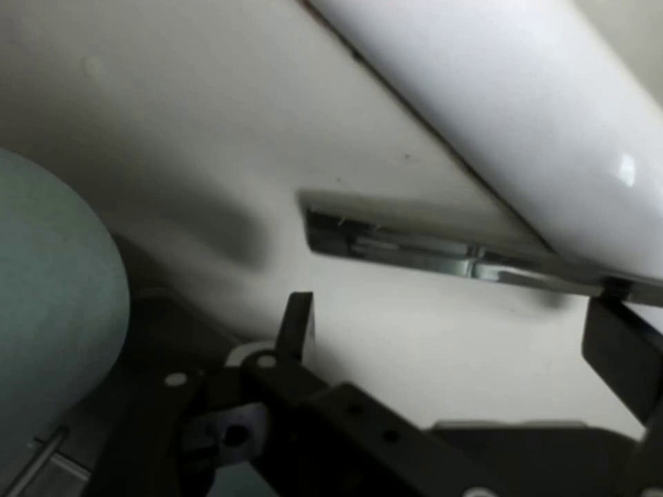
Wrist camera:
1. Depth of the spot at (116, 457) from the viewer?
roughly 8.8 cm
2. Depth of the shiny metal utensil at pixel (429, 256) from the viewer?
roughly 16.2 cm
3. Depth of the spot at (246, 408) from the viewer?
roughly 11.2 cm
